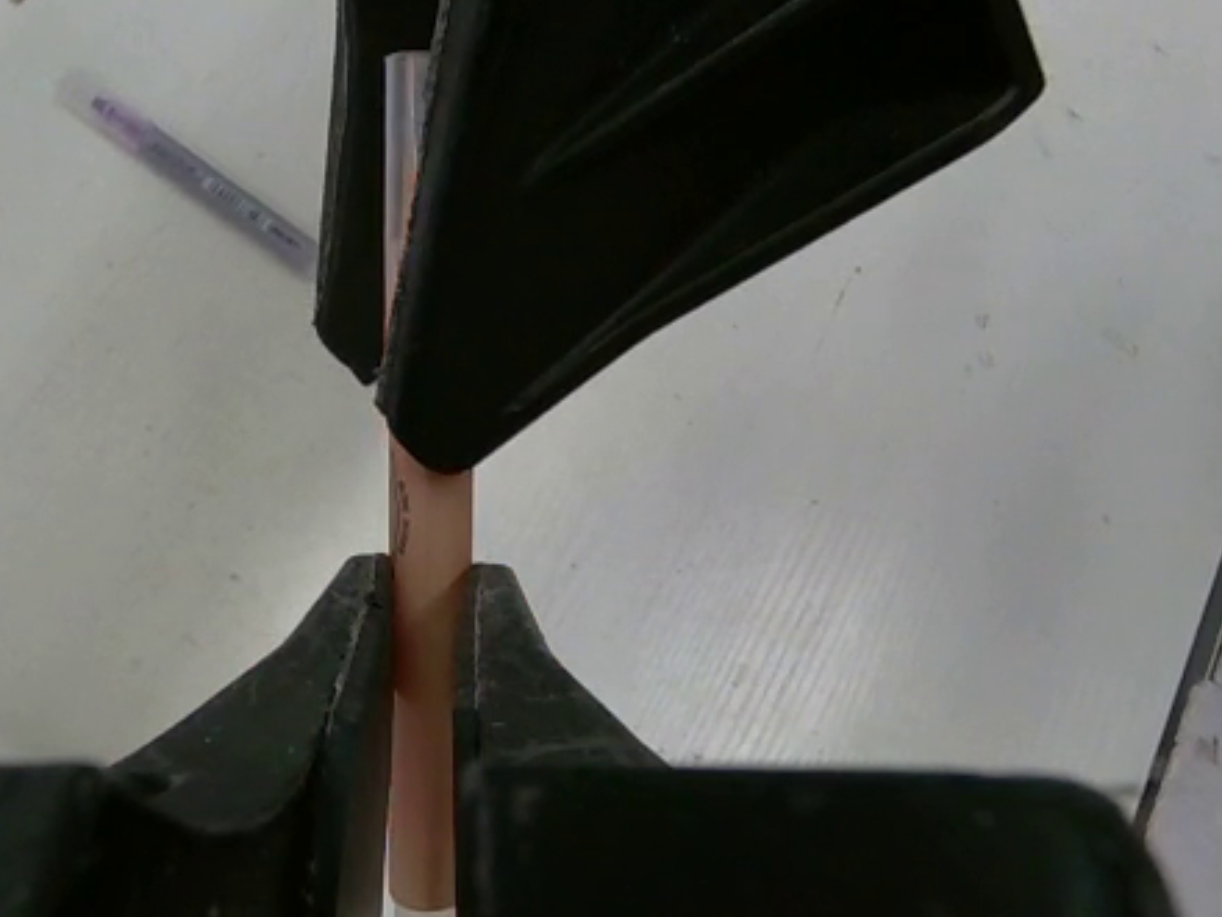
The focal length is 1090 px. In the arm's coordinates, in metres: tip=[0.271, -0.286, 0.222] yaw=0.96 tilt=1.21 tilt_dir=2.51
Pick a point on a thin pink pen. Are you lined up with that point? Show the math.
Thin pink pen: at (431, 596)
Going straight down, the gripper lands at: (434, 588)
Error right in the image ≈ -0.001 m
Error up in the image ≈ -0.002 m
Image right, in the arm's axes = (cos(yaw), sin(yaw)) = (cos(0.96), sin(0.96)) = (0.574, 0.819)
Image up, in the arm's axes = (-sin(yaw), cos(yaw)) = (-0.819, 0.574)
Move = error right × image right + error up × image up = -0.001 × (0.574, 0.819) + (-0.002) × (-0.819, 0.574) = (0.001, -0.002) m
Target = tip + move = (0.271, -0.286) + (0.001, -0.002) = (0.272, -0.288) m
Distance to move = √(0.001² + (-0.002)²) = 0.002 m
Lined up (within 0.02 m)? 0.002 < 0.02, so yes
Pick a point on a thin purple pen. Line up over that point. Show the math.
Thin purple pen: at (193, 179)
Going straight down, the gripper lands at: (434, 588)
Error right in the image ≈ -0.086 m
Error up in the image ≈ 0.187 m
Image right, in the arm's axes = (cos(yaw), sin(yaw)) = (cos(0.96), sin(0.96)) = (0.574, 0.819)
Image up, in the arm's axes = (-sin(yaw), cos(yaw)) = (-0.819, 0.574)
Move = error right × image right + error up × image up = -0.086 × (0.574, 0.819) + 0.187 × (-0.819, 0.574) = (-0.203, 0.037) m
Target = tip + move = (0.271, -0.286) + (-0.203, 0.037) = (0.068, -0.249) m
Distance to move = √((-0.203)² + 0.037²) = 0.206 m
Lined up before the move (within 0.02 m)? 0.206 ≥ 0.02, so no
